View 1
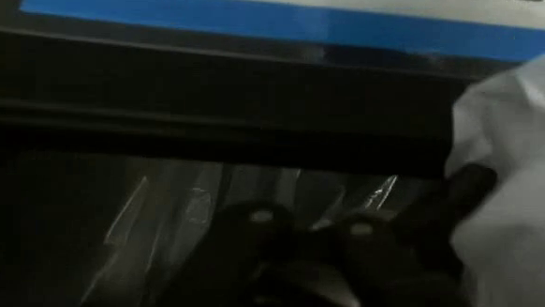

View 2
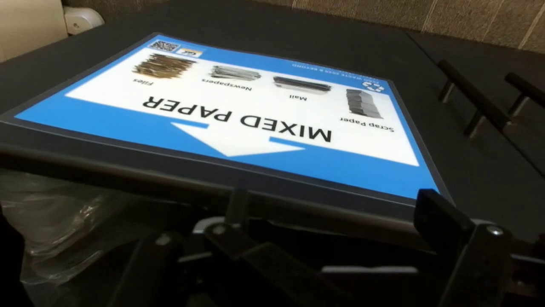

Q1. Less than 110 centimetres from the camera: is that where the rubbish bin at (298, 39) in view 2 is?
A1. Yes

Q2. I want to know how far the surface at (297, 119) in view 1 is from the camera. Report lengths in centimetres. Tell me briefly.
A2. Roughly 15.3 centimetres.

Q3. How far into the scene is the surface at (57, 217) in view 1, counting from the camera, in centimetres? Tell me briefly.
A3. 33.8 centimetres, roughly.

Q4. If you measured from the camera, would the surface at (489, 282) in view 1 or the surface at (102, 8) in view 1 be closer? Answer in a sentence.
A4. The nearer one is the surface at (489, 282) in view 1.

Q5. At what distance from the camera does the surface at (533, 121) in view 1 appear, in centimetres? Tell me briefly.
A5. Somewhere near 12.9 centimetres.

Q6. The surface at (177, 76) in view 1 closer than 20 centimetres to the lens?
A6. Yes

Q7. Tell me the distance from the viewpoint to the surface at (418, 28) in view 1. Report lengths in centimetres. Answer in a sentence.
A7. It's roughly 16.5 centimetres from the lens.

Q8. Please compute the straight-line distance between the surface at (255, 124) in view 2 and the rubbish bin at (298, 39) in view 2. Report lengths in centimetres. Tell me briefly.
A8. Somewhere around 25.6 centimetres.

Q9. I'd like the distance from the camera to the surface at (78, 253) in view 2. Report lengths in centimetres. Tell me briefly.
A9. Roughly 29.7 centimetres.

